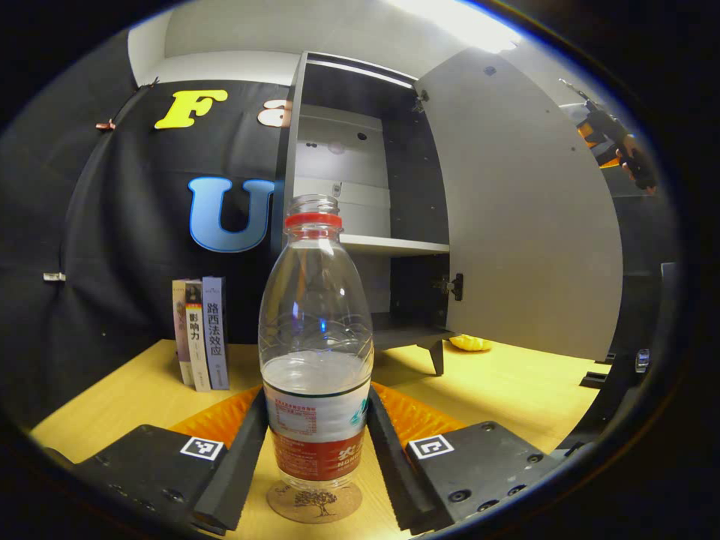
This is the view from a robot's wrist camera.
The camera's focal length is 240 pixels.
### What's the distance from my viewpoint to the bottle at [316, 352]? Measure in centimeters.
I'd say 9.9 centimeters.

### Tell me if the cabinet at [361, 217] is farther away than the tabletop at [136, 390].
Yes.

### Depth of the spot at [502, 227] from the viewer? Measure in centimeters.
Its depth is about 38.0 centimeters.

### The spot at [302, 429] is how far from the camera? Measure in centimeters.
Maybe 9.0 centimeters.

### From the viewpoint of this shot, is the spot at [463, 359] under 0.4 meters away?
No.

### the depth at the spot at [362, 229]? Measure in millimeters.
710 millimeters, roughly.

